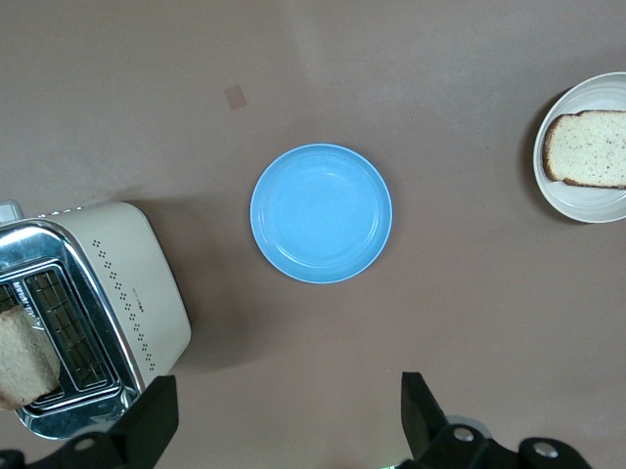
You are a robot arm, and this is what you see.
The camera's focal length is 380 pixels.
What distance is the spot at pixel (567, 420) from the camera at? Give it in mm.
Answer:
620 mm.
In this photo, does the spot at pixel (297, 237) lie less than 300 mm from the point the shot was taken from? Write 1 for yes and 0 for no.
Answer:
0
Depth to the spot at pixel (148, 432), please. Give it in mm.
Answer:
123 mm.
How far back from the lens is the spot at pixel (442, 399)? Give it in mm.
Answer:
615 mm.
